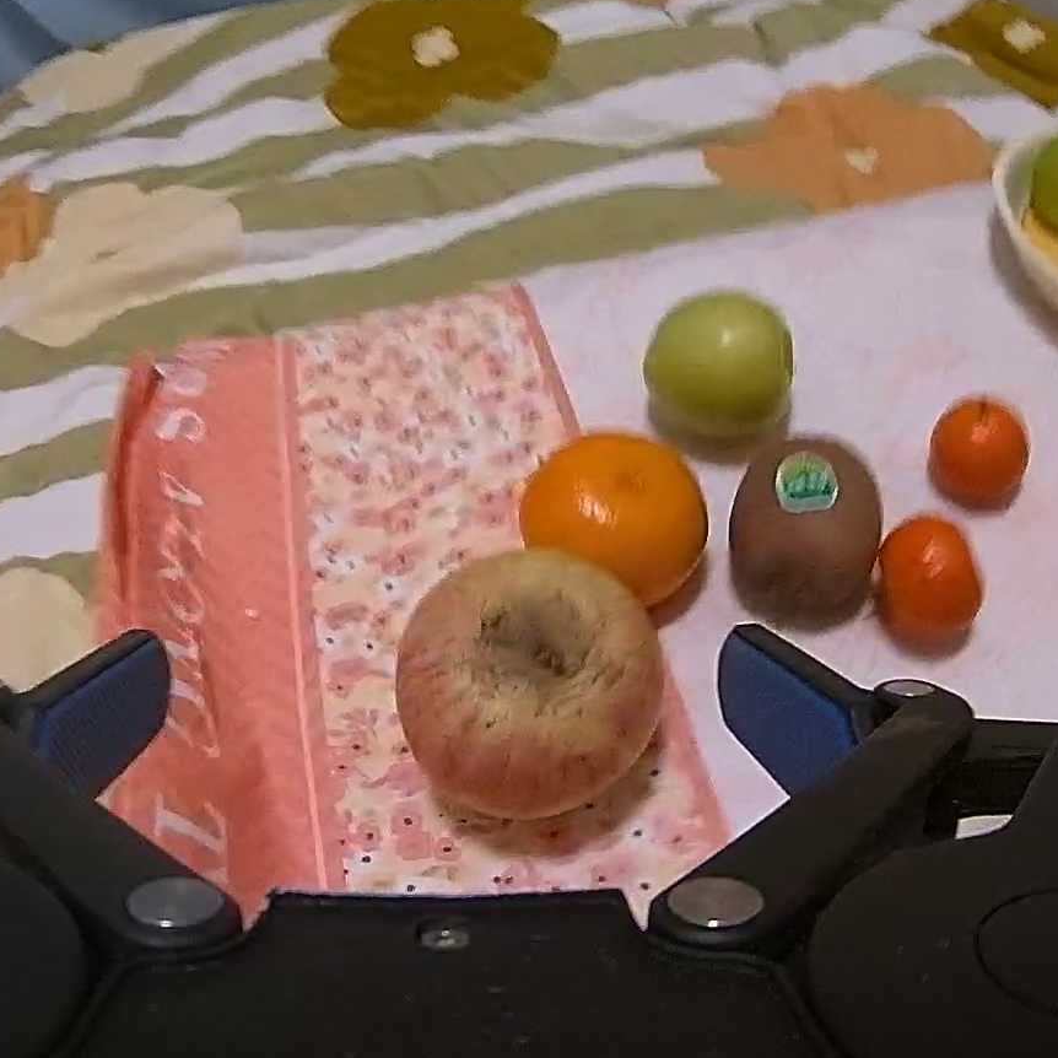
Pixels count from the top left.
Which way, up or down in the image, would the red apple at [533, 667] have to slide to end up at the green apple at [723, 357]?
Up

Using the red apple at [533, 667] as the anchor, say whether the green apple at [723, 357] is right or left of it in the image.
Right

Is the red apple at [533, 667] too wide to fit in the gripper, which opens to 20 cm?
No

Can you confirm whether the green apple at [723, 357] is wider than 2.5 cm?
Yes

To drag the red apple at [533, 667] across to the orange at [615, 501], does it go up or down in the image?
Up

